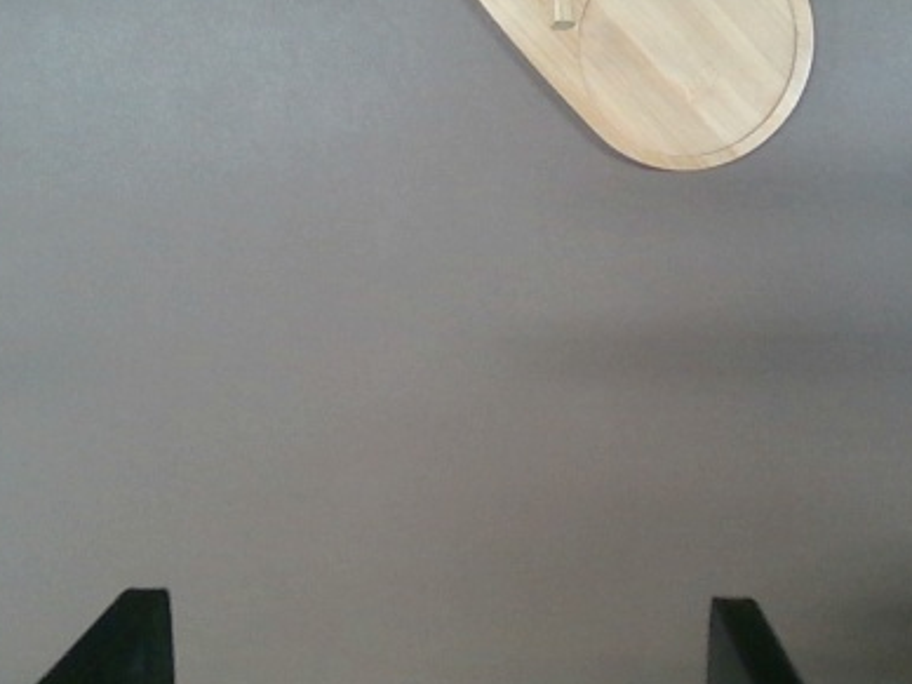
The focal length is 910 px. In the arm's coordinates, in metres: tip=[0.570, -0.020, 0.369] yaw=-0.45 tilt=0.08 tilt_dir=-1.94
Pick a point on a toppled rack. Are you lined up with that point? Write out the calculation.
Toppled rack: at (668, 27)
Going straight down, the gripper lands at: (476, 300)
Gap right in the picture: about 0.108 m
Gap up in the picture: about 0.151 m
Picture right, in the arm's axes = (cos(yaw), sin(yaw)) = (cos(-0.45), sin(-0.45)) = (0.900, -0.435)
Picture up, in the arm's axes = (-sin(yaw), cos(yaw)) = (0.435, 0.900)
Move = gap right * picture right + gap up * picture up = 0.108 * (0.900, -0.435) + 0.151 * (0.435, 0.900) = (0.163, 0.089) m
Goal = tip + move = (0.570, -0.020) + (0.163, 0.089) = (0.733, 0.069) m
Length of the move = sqrt(0.163^2 + 0.089^2) = 0.186 m
Lined up (within 0.02 m)? 0.186 >= 0.02, so no
